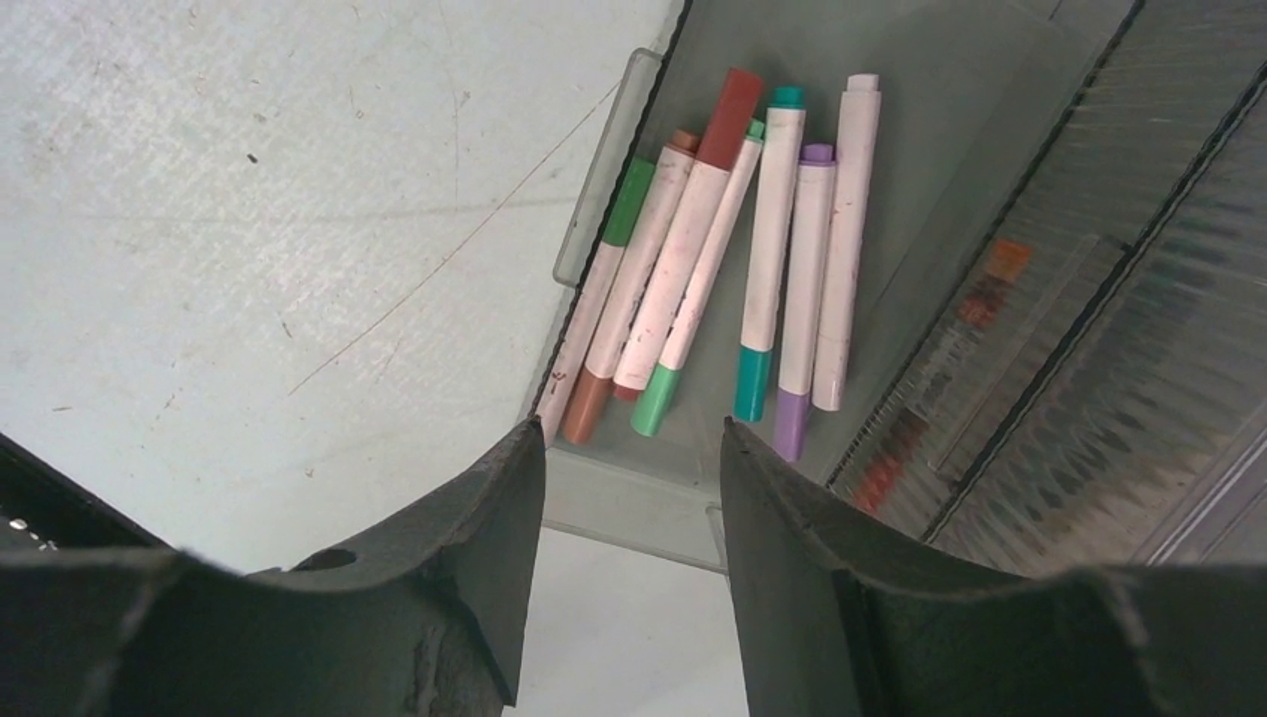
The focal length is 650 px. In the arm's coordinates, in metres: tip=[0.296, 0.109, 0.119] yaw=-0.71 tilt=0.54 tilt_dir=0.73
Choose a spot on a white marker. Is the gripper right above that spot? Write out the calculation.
White marker: pixel (859, 100)
Where the gripper would land: (612, 316)
Error right in the picture ~ 0.083 m
Error up in the picture ~ 0.074 m
Picture right, in the arm's axes = (cos(yaw), sin(yaw)) = (cos(-0.71), sin(-0.71)) = (0.758, -0.652)
Picture up, in the arm's axes = (-sin(yaw), cos(yaw)) = (0.652, 0.758)
Move = error right * picture right + error up * picture up = 0.083 * (0.758, -0.652) + 0.074 * (0.652, 0.758) = (0.111, 0.002) m
Target = tip + move = (0.296, 0.109) + (0.111, 0.002) = (0.407, 0.111) m
Length of the move = sqrt(0.111**2 + 0.002**2) = 0.111 m
Lined up (within 0.02 m)? 0.111 >= 0.02, so no
